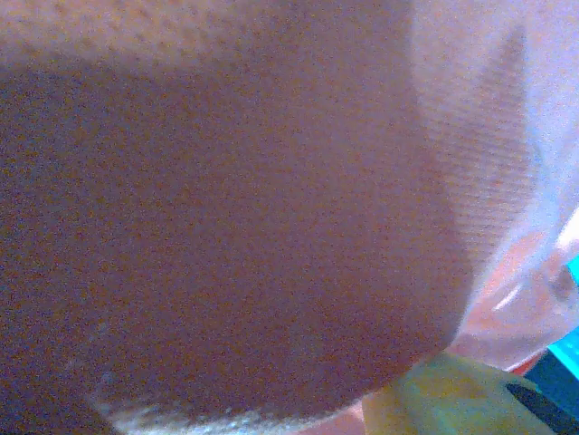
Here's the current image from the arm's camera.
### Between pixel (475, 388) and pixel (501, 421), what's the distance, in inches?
0.3 in

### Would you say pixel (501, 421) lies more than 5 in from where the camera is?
no

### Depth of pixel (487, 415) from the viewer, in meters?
0.057 m

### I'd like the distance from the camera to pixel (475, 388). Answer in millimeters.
63 mm

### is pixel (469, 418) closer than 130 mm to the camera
yes

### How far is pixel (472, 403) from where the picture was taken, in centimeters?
5.9 cm

